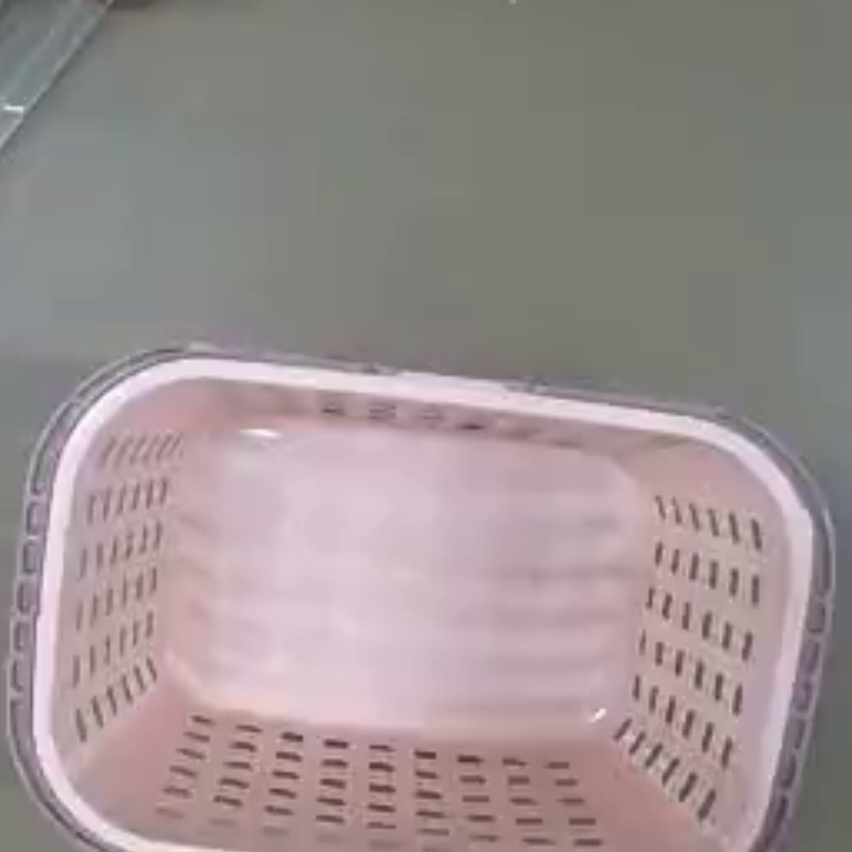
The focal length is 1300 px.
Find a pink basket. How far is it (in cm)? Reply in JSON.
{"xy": [384, 790], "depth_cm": 59.1}
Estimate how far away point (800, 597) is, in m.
0.475
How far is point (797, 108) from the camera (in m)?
0.614
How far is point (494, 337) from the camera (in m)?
0.635
